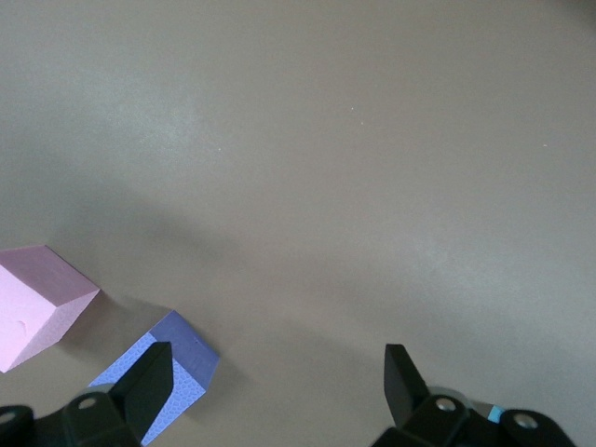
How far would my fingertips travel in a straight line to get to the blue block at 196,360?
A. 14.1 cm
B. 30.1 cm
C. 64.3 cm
A.
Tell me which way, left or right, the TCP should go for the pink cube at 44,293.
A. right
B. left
B.
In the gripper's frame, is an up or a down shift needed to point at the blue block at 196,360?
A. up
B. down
B.
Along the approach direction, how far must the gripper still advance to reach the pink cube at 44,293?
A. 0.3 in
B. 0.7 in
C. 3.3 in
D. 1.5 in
C.
